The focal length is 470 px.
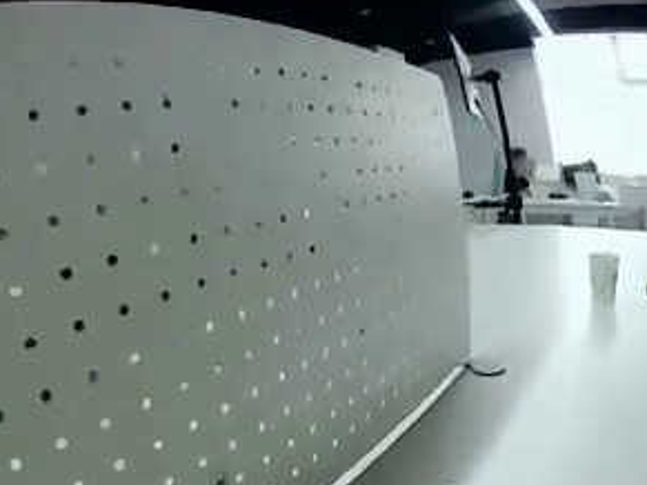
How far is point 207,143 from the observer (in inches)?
10.44

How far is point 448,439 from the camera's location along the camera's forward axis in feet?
1.394

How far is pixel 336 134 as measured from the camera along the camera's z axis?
37.0 cm

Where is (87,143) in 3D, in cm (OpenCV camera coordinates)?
(-10.9, -5.3, 20.5)

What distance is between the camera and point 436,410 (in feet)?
1.601

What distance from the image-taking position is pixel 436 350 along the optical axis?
52.0 centimetres

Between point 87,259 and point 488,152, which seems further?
point 488,152

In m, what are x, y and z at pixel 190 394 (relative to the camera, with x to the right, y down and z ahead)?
(-0.074, 0.084, 0.245)

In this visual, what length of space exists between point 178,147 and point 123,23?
7.9cm

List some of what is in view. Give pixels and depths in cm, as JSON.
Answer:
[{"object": "white pegboard", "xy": [50, 325], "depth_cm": 18.4}, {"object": "white table", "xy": [585, 481], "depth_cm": 32.6}]

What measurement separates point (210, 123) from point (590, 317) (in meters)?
0.740

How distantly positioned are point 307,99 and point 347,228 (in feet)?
0.343

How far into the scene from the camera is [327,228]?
353 millimetres

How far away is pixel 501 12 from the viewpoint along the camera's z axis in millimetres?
4704

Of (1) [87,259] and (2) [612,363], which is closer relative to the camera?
(1) [87,259]

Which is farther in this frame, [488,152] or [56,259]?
[488,152]

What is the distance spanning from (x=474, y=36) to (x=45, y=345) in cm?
608.2

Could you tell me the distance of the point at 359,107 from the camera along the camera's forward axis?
1.312ft
